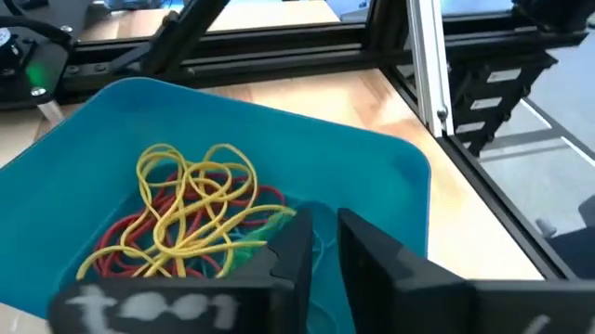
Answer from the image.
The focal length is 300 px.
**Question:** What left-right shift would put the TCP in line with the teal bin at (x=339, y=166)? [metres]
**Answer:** Right: 0.013 meters.

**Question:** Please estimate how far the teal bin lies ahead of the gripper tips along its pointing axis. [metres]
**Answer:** 0.070 meters.

